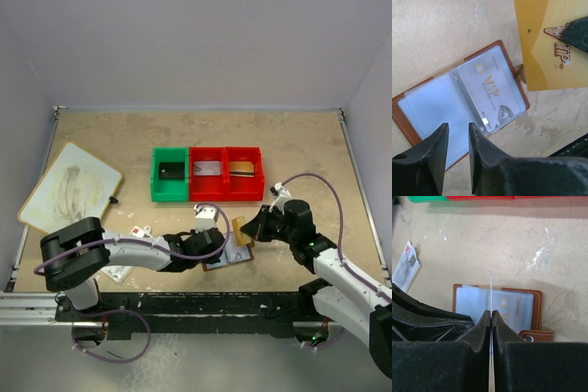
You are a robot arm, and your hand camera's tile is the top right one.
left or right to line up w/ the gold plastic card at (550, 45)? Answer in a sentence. That's right.
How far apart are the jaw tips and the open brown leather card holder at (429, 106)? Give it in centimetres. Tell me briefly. 4.3 centimetres away.
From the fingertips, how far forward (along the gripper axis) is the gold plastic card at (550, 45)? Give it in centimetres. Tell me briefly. Still 2.4 centimetres.
